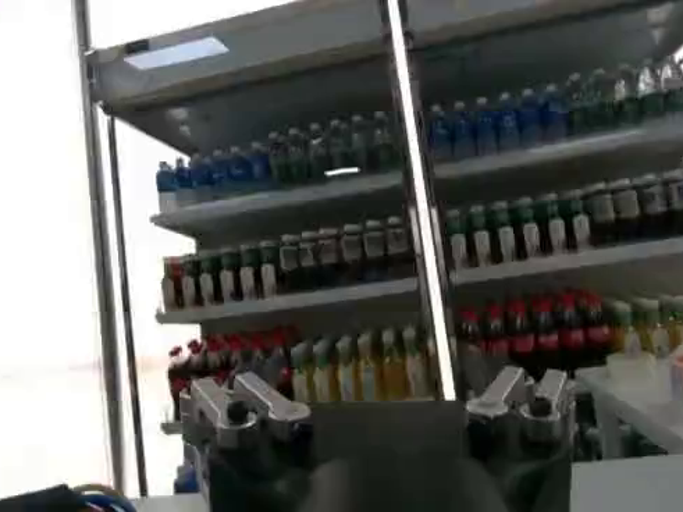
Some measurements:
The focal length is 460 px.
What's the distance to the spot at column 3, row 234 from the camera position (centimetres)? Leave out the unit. 248.6
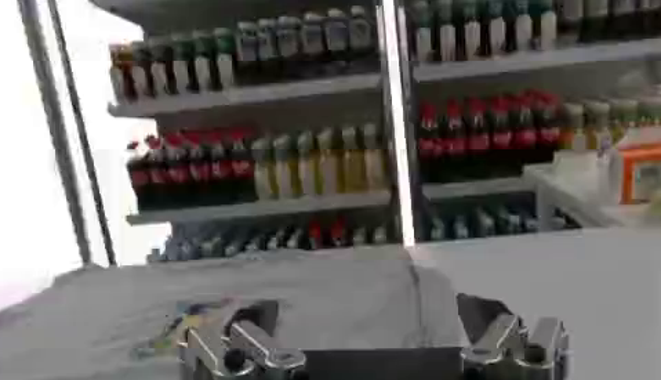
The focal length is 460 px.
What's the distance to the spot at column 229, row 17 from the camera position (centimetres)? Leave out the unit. 170.2
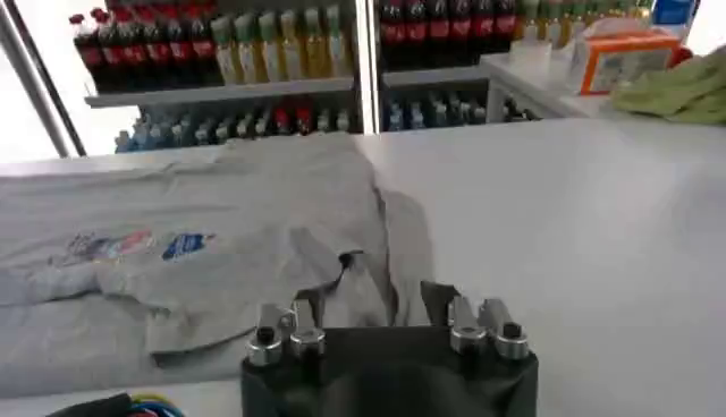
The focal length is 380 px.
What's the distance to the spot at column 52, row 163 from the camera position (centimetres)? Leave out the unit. 54.9
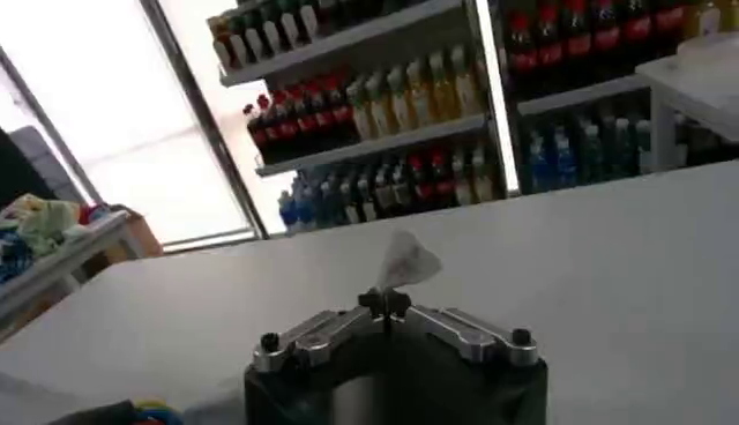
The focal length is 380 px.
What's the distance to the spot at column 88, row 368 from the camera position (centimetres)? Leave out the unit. 50.7
